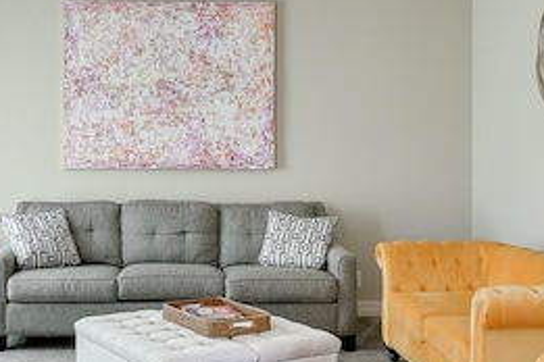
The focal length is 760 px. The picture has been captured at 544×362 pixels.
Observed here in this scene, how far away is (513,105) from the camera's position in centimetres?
533

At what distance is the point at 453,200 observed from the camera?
600 centimetres

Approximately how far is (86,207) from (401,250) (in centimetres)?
219

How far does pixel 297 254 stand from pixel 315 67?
1.49 meters

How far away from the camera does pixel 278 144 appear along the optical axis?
5792 mm

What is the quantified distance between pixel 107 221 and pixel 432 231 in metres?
2.45

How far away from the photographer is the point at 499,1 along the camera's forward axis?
18.2ft

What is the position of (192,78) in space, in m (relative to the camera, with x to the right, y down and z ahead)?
(-0.59, -0.76, 5.62)

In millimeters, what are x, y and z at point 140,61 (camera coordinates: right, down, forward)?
(-972, -885, 5550)

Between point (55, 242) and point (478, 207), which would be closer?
point (55, 242)

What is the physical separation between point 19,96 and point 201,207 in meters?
1.59

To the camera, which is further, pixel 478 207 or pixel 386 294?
pixel 478 207

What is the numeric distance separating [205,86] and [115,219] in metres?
1.19

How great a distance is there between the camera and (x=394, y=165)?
5933 mm

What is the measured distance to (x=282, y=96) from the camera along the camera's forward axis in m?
5.79

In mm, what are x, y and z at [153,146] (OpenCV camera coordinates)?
(-886, -256, 5602)

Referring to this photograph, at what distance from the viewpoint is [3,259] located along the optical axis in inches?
185

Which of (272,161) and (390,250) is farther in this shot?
(272,161)

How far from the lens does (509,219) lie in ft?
17.7

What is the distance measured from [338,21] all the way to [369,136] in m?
0.89

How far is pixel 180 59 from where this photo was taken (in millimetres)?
5594
